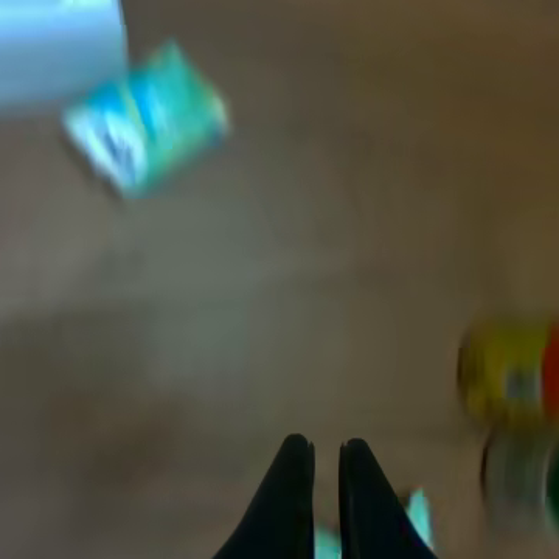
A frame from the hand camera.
Query: Give an estimate of the overall length of the teal packet located at (151, 118).
Result: 78 mm
Query: Tell me the distance from the viewpoint to the teal packet located at (151, 118).
Result: 273 mm
